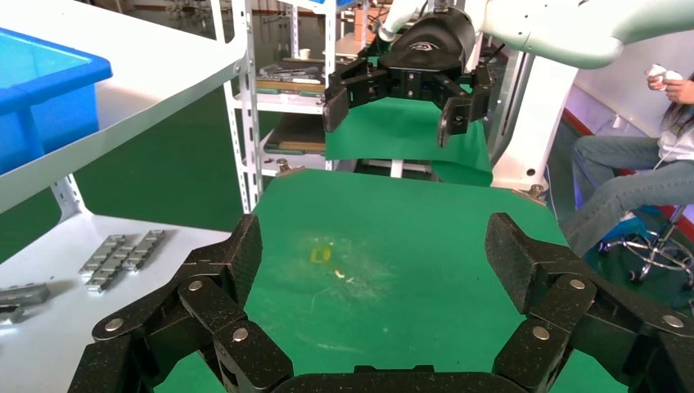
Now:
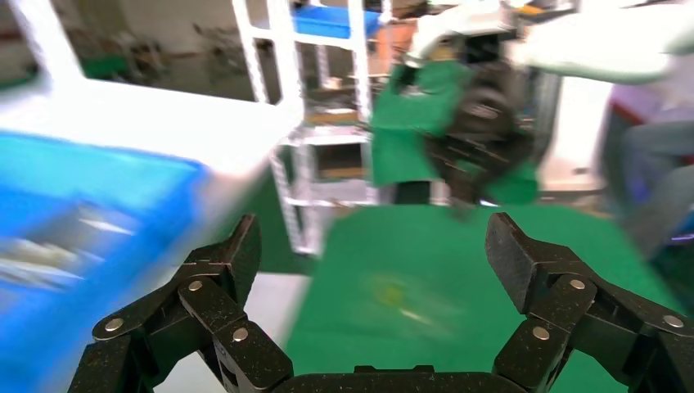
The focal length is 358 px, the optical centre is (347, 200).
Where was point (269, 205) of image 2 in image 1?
[223, 172]
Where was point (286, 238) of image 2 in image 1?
[240, 206]
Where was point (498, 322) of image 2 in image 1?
[426, 288]
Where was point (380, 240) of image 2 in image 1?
[321, 202]
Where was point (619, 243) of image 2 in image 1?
[550, 228]
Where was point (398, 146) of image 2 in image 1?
[358, 122]
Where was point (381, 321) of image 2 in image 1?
[309, 279]
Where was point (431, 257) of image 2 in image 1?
[371, 223]
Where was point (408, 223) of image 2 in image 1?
[353, 190]
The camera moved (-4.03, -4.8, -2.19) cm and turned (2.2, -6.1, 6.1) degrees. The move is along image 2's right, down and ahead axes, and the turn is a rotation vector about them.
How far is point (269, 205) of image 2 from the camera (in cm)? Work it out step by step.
Match in image 1: (223, 172)
Lens distortion: small
Corrected for the turn = (223, 172) rotated by (-2.2, 6.1, -6.1) degrees = (263, 197)
Parallax in y = 197 - 205 = -8 px, too small to triangulate
Depth by eye ≈ 246.4 cm
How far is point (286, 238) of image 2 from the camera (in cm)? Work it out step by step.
Match in image 1: (240, 206)
Lens distortion: small
Corrected for the turn = (240, 206) rotated by (-2.2, 6.1, -6.1) degrees = (282, 229)
Parallax in y = 229 - 238 = -9 px, too small to triangulate
Depth by eye ≈ 213.6 cm
